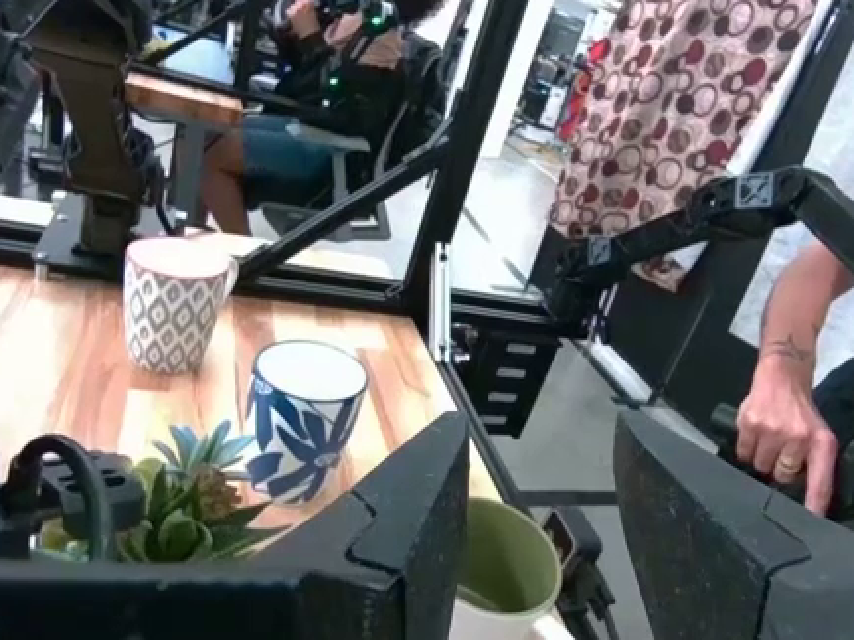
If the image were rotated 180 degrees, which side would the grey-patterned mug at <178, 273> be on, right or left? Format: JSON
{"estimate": "right"}

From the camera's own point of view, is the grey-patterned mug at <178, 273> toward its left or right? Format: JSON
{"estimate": "left"}

